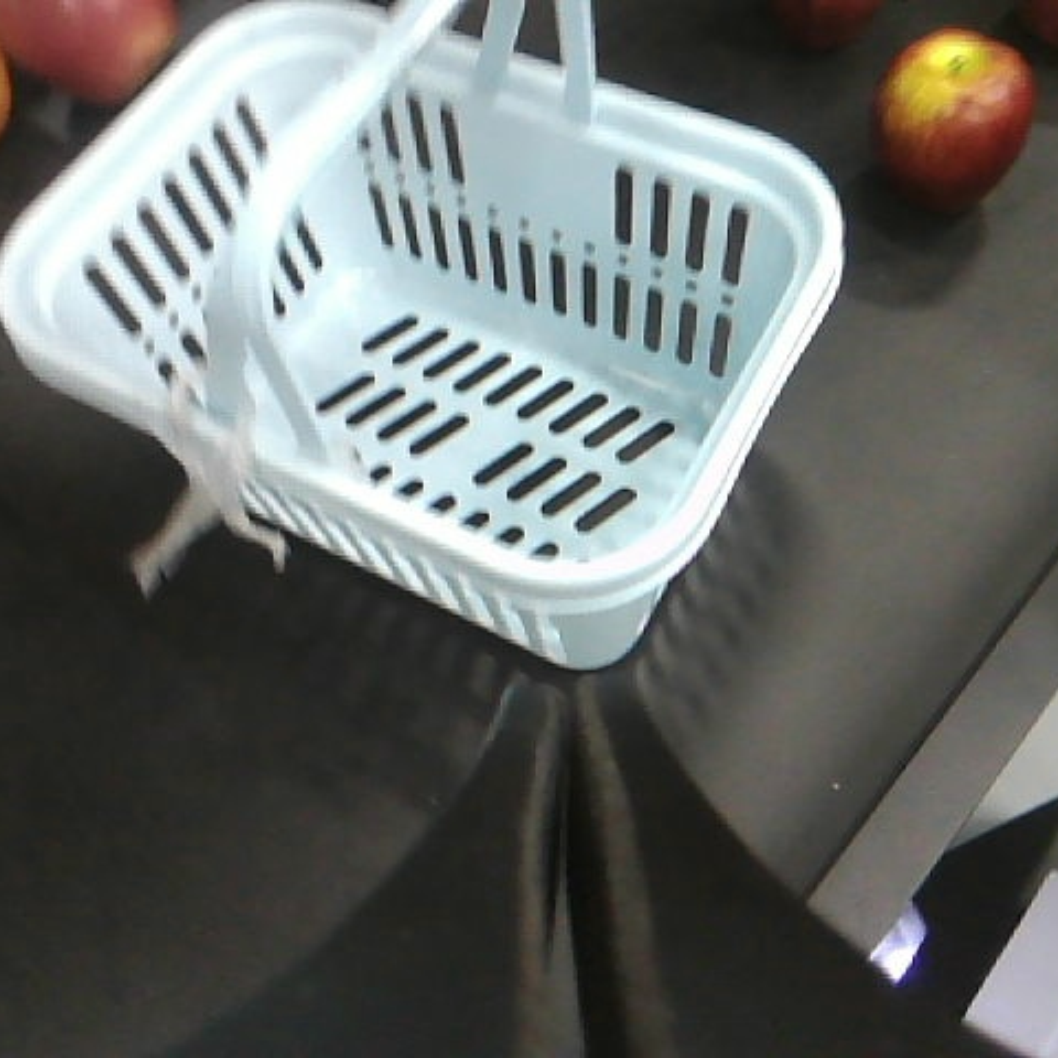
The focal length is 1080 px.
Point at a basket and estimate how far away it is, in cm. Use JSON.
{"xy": [613, 598], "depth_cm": 32.6}
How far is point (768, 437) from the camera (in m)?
0.497
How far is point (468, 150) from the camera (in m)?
0.451
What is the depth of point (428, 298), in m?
0.533
